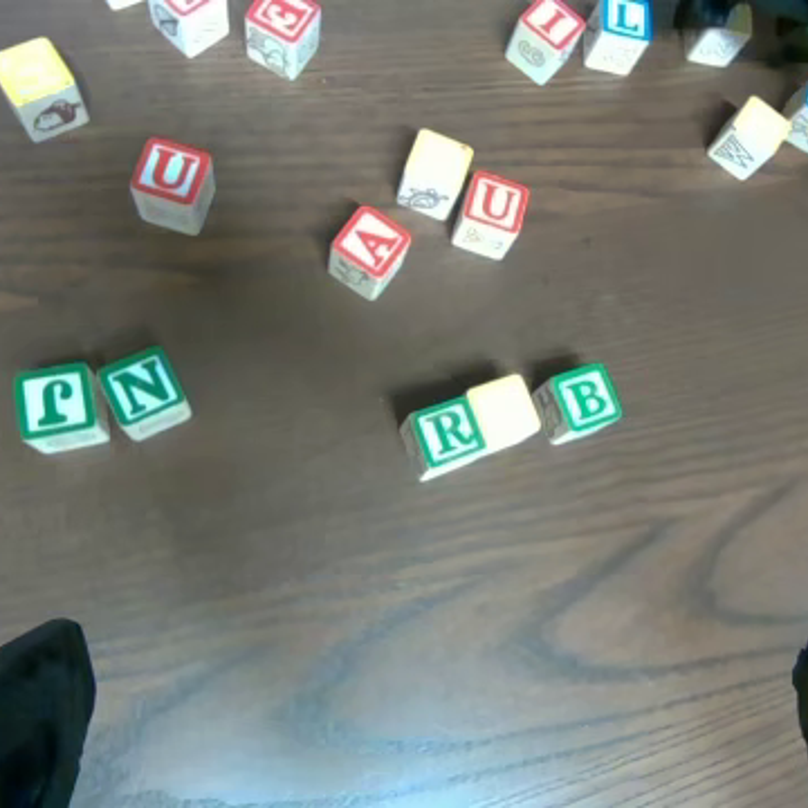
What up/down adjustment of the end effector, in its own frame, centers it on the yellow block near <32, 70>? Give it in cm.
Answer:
Go 6.4 cm up.
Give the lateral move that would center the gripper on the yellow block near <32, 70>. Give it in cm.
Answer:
Probably 19.2 cm left.
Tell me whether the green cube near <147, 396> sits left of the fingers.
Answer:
yes
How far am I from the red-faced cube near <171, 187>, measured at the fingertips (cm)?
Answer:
30.7 cm, roughly.
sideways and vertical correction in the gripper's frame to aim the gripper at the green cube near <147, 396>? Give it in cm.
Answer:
It's 12.6 cm left and 6.3 cm down.
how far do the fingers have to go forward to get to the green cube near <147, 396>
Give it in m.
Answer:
Something like 0.214 m.
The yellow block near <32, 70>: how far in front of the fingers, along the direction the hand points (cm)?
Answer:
About 30.5 cm.
